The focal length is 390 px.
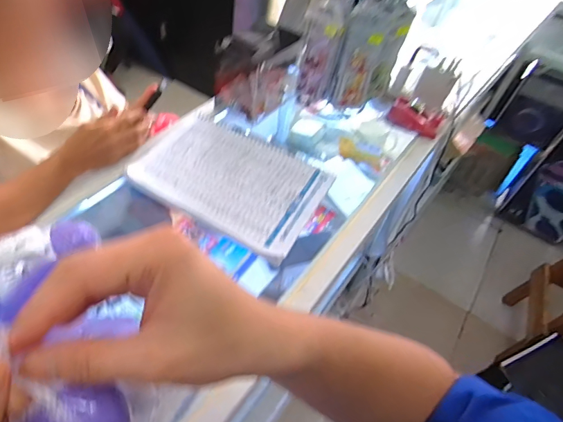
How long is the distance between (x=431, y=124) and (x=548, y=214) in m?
1.675

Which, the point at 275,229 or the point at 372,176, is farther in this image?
the point at 372,176

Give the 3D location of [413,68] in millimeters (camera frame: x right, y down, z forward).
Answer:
(270, -301, 839)

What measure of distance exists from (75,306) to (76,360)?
0.024 meters

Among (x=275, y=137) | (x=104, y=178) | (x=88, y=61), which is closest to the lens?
(x=104, y=178)

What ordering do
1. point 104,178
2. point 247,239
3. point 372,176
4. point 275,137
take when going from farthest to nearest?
point 275,137 → point 372,176 → point 104,178 → point 247,239

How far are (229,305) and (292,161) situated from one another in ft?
1.644

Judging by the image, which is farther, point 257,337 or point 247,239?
point 247,239

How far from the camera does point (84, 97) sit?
2.395 feet

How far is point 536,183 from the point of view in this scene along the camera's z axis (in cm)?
201.6

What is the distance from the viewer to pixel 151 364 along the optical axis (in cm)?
18.6

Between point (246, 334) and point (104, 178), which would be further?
point (104, 178)

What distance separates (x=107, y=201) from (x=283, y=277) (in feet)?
1.396

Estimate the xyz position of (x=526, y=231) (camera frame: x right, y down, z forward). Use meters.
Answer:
(1.205, 0.093, 2.134)

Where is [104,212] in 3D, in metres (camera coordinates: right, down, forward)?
(-0.398, 0.004, 0.833)

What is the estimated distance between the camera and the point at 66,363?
0.175m

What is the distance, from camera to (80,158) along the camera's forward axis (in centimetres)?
56.9

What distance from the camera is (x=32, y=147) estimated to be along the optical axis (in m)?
0.614

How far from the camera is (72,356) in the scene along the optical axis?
17.5 centimetres

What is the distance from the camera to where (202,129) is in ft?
2.337

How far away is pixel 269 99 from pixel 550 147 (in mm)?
1800

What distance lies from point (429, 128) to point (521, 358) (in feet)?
2.783

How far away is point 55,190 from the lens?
0.546m
